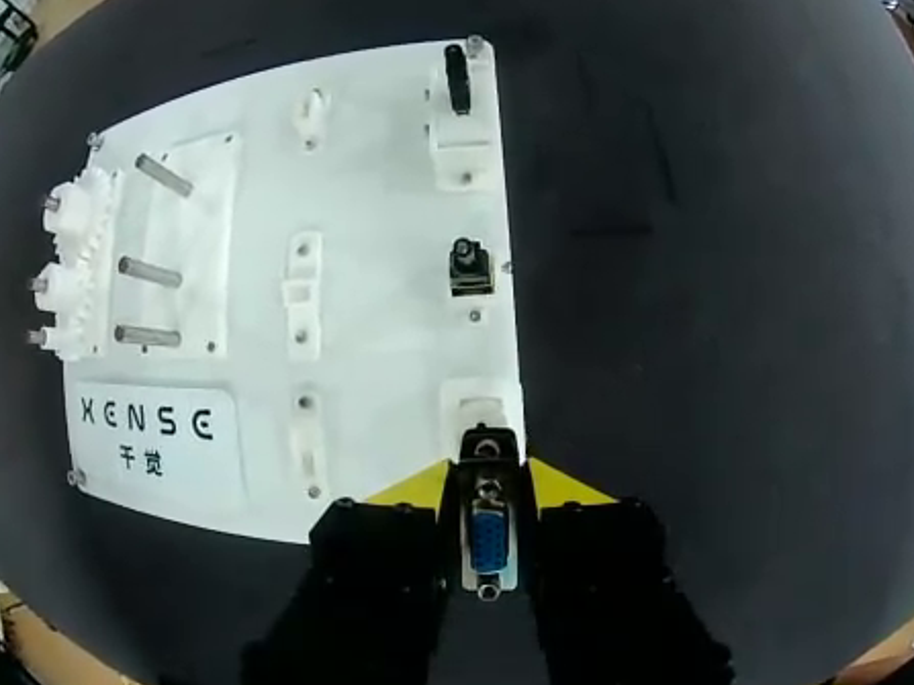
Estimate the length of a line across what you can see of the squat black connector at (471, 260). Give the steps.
Real size ≈ 2.1 cm
Opposite edges: (471, 240), (471, 295)
Size in the image = 295 − 240 = 55 px
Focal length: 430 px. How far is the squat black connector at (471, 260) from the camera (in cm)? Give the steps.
Distance from the camera = focal length × real size ÷ size in the image = 430 × 2.1 ÷ 55 = 16.4 cm
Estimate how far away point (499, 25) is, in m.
0.212
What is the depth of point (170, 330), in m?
0.171
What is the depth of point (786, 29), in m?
0.224
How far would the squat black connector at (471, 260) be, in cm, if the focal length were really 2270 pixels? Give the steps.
Distance from the camera = focal length × real size ÷ size in the image = 2270 × 2.1 ÷ 55 = 86.7 cm
